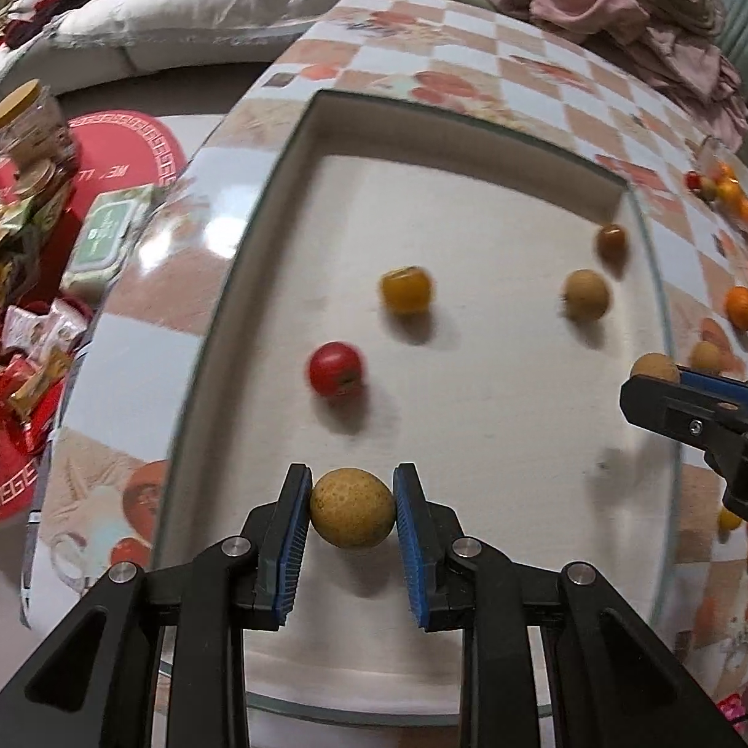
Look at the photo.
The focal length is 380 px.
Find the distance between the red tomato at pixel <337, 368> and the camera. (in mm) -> 136 millimetres or so.
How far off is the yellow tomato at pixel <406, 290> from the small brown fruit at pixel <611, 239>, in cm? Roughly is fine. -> My estimate is 14 centimetres.
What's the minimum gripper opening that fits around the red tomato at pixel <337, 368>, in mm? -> Approximately 21 millimetres.
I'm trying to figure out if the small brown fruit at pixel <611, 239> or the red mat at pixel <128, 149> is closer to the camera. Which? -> The small brown fruit, I think.
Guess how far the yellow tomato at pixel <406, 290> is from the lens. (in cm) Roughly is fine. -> 15 centimetres.
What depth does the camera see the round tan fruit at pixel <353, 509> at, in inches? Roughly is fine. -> The depth is 4 inches.
